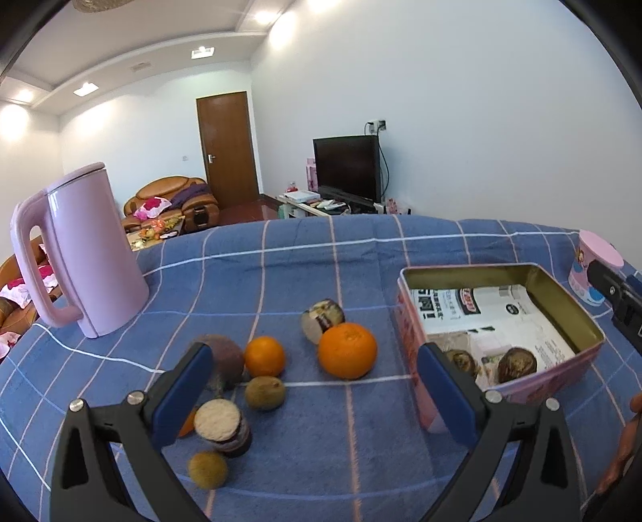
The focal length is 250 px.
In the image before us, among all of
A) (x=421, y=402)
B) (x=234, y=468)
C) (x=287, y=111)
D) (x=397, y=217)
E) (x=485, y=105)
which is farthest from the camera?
(x=287, y=111)

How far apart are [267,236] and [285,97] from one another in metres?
2.929

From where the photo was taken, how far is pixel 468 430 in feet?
0.182

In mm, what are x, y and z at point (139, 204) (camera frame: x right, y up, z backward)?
(-2521, 1014, -2806)

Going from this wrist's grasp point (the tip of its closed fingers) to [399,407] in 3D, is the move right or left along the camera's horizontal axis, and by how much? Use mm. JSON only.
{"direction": "right", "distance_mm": 63}

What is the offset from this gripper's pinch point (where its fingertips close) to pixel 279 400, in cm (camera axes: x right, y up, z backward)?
(-2.4, -5.6, -2.9)

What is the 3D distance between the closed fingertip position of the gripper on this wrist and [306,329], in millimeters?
94

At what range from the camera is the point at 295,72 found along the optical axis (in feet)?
6.548

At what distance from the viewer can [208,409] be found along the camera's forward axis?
5.27 inches

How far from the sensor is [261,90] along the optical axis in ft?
9.580

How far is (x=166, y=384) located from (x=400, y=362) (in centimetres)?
17.9

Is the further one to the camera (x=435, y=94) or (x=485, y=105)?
(x=435, y=94)

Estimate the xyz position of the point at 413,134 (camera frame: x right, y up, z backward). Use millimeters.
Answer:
(588, 829, -1192)

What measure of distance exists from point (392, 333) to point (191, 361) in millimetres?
186

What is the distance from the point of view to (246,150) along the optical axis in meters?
3.735

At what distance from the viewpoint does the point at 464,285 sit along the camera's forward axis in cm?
24.3

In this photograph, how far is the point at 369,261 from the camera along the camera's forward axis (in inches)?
11.46

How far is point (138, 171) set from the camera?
9.759 feet

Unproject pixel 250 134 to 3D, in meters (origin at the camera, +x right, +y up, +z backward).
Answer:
(-1.098, 2.419, -3.650)

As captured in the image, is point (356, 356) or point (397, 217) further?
point (397, 217)

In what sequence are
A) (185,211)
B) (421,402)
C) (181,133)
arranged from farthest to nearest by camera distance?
(181,133)
(185,211)
(421,402)

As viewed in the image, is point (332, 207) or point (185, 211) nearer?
point (332, 207)

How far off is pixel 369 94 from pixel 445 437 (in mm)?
1855

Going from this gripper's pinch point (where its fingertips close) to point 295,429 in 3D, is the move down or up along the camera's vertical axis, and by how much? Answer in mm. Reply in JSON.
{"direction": "down", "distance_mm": 73}

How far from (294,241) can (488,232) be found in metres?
0.278

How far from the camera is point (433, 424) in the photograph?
126 mm

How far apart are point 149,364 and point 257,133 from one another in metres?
4.267
